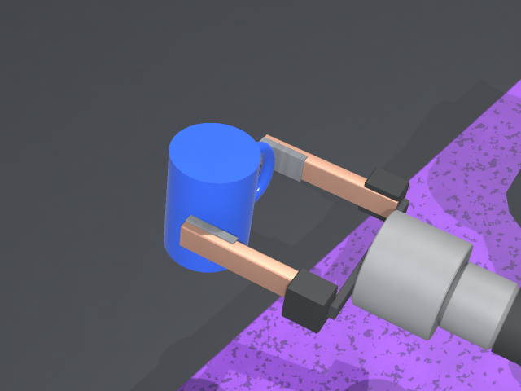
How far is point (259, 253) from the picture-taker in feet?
2.08

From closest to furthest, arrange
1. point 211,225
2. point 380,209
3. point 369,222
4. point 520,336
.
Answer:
point 520,336 < point 211,225 < point 380,209 < point 369,222

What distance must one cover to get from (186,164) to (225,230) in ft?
0.19

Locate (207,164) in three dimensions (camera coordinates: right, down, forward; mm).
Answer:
(-36, -21, 641)

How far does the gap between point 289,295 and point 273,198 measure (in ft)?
3.71

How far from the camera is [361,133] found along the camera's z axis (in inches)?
71.12

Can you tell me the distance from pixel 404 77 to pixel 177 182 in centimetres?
130.6

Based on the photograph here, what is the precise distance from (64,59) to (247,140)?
1463mm

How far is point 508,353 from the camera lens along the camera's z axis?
0.61 m

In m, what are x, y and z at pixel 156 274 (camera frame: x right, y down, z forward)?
(-0.188, 0.144, 1.669)

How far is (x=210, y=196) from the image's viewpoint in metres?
0.64

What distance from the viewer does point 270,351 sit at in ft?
2.62

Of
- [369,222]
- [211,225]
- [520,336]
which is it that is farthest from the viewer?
[369,222]

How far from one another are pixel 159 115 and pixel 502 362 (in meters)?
1.25

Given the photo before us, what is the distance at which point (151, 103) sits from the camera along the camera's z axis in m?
1.93

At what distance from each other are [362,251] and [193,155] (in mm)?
258

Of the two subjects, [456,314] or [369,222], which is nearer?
[456,314]

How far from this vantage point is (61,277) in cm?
169.3

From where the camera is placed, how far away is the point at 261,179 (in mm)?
726

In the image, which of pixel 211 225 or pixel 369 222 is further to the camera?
pixel 369 222

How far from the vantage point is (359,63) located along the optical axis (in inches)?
75.57

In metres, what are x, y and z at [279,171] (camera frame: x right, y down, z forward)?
(0.015, -0.019, 0.727)

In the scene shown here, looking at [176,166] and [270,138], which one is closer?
[176,166]
